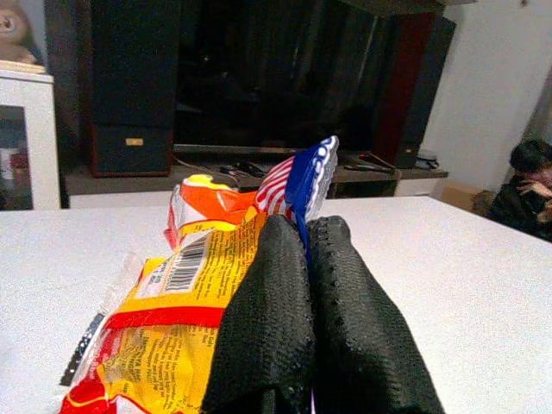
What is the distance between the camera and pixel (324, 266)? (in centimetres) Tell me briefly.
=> The camera sees pixel (324, 266) at a depth of 7.4 centimetres.
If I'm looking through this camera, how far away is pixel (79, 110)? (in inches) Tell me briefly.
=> Pixel (79, 110) has a depth from the camera of 40.6 inches.
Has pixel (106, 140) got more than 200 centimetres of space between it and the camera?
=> No.
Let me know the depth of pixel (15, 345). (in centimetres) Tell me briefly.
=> In this image, the depth of pixel (15, 345) is roughly 27.0 centimetres.
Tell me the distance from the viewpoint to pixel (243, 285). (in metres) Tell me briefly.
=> The estimated depth of pixel (243, 285) from the camera is 0.070 metres.
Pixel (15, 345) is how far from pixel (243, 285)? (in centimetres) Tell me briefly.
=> Measured in 3D, the distance from pixel (243, 285) to pixel (15, 345) is 29.7 centimetres.
